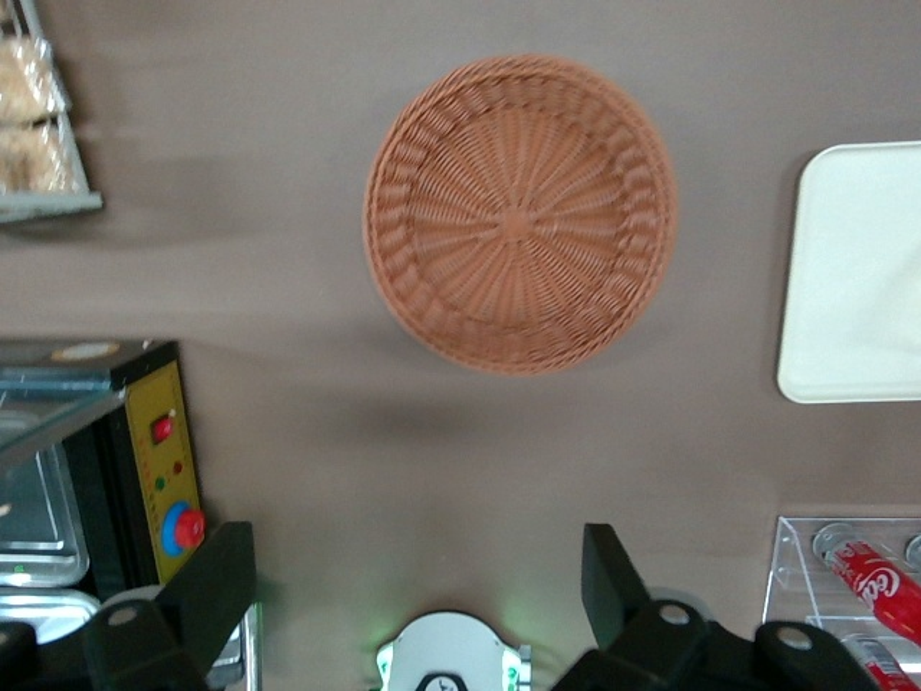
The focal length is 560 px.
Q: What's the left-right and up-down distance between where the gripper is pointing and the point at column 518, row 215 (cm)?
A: 6.9 right, then 12.3 up
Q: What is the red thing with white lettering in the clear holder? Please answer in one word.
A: Bottle
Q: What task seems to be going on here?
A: Possibly a robot preparing to serve food or drinks
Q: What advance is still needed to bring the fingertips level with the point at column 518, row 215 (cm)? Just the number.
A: 42.6
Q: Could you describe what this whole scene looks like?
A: A round woven basket and a white rectangular tray rest on a plain grey-brown surface. Around them are wrapped food in a rack, a black machine with a yellow control panel, and red bottles in a clear holder. Dark gripper parts and a white rounded device show along the bottom edge.
